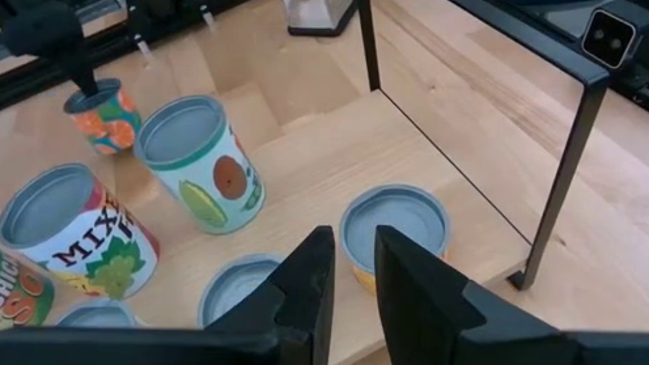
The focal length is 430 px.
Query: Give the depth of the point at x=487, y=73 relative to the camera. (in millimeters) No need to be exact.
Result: approximately 436 mm
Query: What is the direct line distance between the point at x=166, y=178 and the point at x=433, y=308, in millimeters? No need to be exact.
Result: approximately 237 mm
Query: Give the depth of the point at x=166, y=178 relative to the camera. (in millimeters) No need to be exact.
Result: approximately 271 mm
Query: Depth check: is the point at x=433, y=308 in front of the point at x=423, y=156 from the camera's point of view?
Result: yes
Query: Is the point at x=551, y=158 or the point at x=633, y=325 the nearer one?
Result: the point at x=633, y=325
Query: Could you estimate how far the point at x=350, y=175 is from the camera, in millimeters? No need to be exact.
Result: approximately 331 mm
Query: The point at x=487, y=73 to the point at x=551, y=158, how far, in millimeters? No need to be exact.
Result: approximately 124 mm
